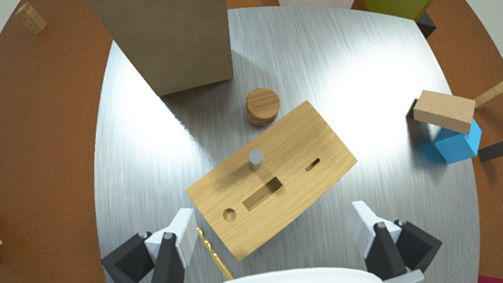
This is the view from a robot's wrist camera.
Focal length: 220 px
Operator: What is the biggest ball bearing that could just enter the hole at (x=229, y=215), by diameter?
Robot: 1.2 centimetres.
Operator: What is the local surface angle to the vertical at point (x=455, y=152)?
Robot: 0°.
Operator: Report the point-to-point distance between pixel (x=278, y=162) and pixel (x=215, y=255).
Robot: 10.4 centimetres.
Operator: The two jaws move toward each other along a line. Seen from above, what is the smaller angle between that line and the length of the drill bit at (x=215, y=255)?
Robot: 59°.
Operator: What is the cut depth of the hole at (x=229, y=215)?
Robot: 0.6 centimetres.
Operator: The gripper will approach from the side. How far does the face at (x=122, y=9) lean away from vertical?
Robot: 0°.
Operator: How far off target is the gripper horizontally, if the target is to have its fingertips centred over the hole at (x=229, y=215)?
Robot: 3.2 centimetres.
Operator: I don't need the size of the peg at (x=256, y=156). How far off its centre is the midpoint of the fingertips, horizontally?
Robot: 4.5 centimetres.
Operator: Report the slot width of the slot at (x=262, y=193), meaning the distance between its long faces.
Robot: 1.1 centimetres.
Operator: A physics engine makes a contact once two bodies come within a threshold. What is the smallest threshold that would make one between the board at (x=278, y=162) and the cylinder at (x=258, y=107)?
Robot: 0.5 centimetres.
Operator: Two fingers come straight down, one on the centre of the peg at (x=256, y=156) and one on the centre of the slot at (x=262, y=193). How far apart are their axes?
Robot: 2.7 centimetres.
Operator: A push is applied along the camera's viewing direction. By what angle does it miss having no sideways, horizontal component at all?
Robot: 16°.
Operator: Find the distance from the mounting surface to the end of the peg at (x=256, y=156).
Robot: 3.8 centimetres.
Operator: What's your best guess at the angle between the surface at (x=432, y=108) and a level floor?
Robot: 47°.
